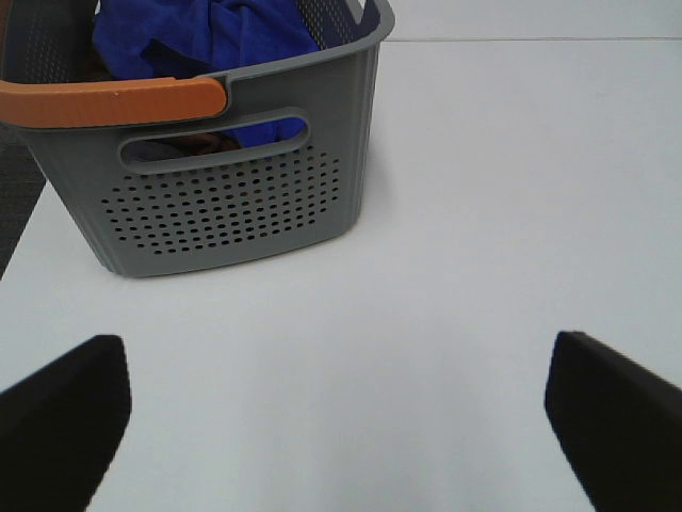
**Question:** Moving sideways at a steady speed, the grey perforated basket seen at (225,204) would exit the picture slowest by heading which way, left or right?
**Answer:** Right

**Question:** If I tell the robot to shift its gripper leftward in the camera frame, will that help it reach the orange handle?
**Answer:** Yes

